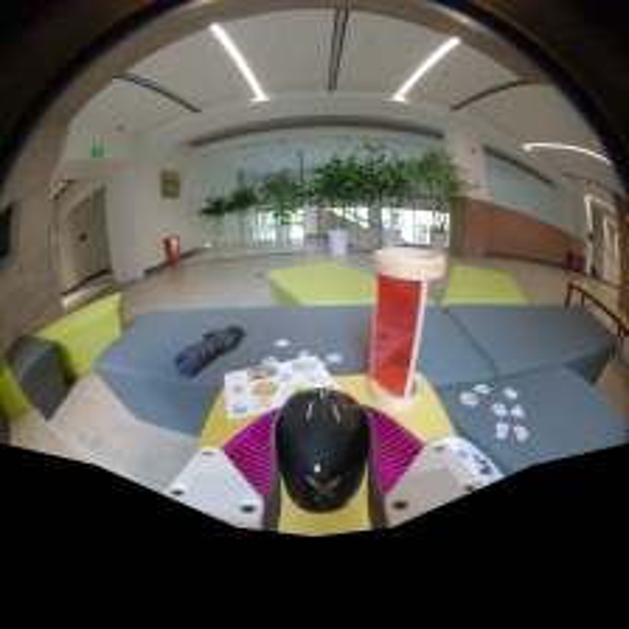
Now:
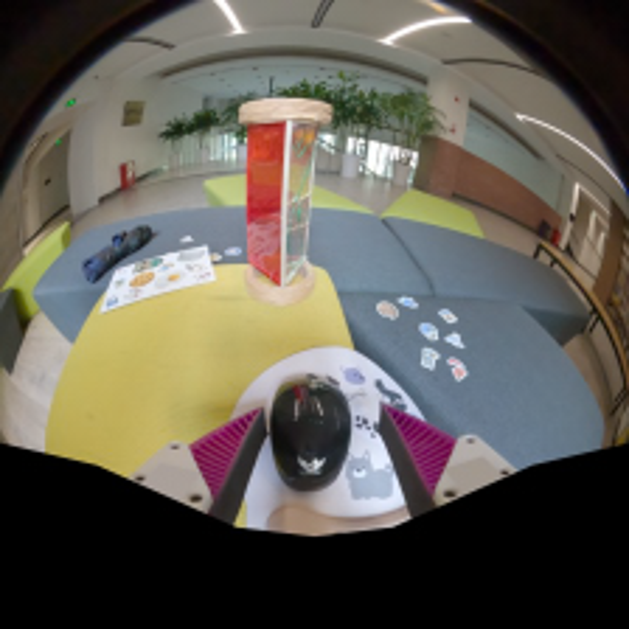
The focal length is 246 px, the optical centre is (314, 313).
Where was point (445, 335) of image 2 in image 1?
[510, 409]
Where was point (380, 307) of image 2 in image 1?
[463, 398]
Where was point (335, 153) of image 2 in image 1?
[373, 228]
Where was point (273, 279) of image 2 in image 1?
[398, 393]
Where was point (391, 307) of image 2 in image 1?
[471, 396]
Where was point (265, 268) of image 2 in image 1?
[390, 384]
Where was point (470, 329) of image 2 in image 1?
[527, 400]
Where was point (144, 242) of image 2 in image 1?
[237, 342]
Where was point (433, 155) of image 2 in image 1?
[464, 217]
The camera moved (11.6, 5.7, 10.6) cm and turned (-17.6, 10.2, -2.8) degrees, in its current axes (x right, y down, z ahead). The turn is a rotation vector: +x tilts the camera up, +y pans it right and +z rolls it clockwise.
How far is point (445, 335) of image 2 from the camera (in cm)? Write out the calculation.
Match in image 1: (510, 409)
Lens distortion: too large to triangulate
Depth: about 37.5 cm
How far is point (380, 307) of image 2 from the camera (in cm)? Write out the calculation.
Match in image 1: (463, 398)
Lens distortion: too large to triangulate
Depth: about 41.6 cm
